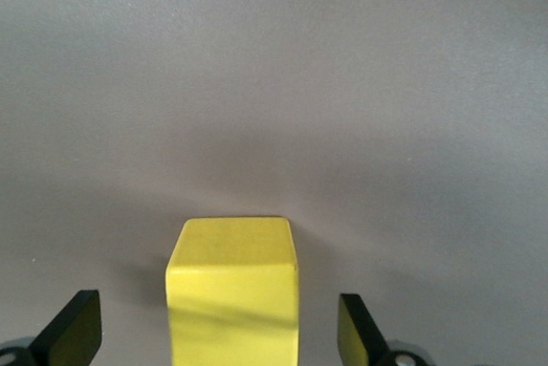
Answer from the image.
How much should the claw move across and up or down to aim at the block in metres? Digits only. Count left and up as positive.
(0.00, 0.02)
